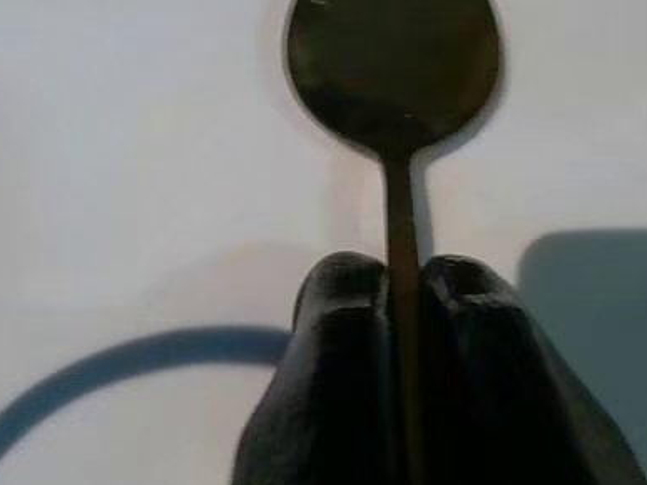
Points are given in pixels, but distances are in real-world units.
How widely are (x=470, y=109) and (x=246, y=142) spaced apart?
0.040m

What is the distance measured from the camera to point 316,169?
0.114 meters

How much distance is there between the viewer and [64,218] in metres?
0.112

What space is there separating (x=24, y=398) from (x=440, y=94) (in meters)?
0.084

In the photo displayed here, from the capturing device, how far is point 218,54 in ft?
0.414

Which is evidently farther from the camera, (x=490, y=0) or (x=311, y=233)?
(x=490, y=0)

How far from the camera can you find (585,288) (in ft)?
0.324

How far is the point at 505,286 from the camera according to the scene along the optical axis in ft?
0.321

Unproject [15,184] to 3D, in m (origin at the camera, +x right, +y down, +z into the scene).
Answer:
(-0.052, -0.010, 0.116)

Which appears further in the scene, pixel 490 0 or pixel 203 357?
pixel 490 0

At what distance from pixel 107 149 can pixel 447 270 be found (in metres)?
0.062

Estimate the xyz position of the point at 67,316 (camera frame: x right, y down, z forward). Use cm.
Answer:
(-3.9, 1.1, 10.5)

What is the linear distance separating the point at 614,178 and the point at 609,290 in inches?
0.82

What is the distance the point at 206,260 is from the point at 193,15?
0.055 metres

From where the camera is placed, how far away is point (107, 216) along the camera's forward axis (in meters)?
0.112

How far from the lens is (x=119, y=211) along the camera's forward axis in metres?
0.112

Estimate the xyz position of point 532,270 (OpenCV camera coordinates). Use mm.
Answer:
(31, 4, 101)

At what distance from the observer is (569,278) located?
3.92 inches

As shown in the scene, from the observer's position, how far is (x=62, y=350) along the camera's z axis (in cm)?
10.3

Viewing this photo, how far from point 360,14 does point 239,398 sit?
0.075m

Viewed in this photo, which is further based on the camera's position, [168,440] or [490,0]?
[490,0]
